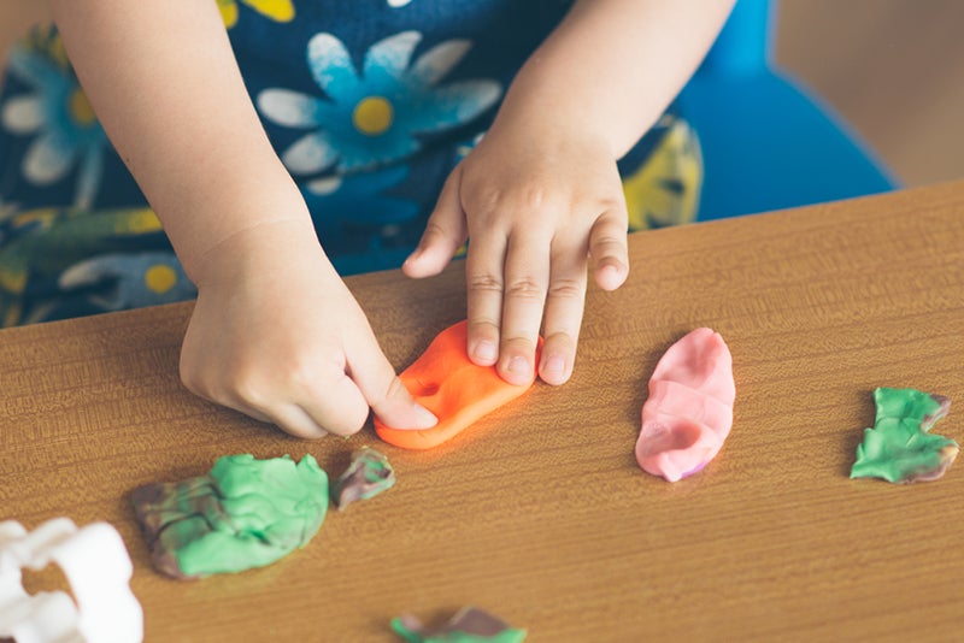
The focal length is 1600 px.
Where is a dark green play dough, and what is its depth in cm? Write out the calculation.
Pixel: (231, 514)
Endpoints: (147, 536), (325, 493)
Size in pixels = √((325 - 147)² + (536 - 493)²) = 183 px
Physical size ≈ 6.3 cm
Depth = focal length · physical size / size in pixels = 1600 · 6.3 / 183 = 55.1 cm
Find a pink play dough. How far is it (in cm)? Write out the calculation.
Pixel: (687, 407)
Endpoints: (665, 477), (711, 330)
Size in pixels = √((711 - 665)² + (477 - 330)²) = 154 px
Physical size ≈ 5.6 cm
Depth = focal length · physical size / size in pixels = 1600 · 5.6 / 154 = 58.2 cm
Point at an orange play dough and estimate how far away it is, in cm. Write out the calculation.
Pixel: (451, 390)
Endpoints: (386, 441), (540, 337)
Size in pixels = √((540 - 386)² + (441 - 337)²) = 186 px
Physical size ≈ 7.0 cm
Depth = focal length · physical size / size in pixels = 1600 · 7.0 / 186 = 60.2 cm
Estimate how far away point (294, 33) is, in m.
0.763
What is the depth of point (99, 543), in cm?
50.3
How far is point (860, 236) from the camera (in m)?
0.653
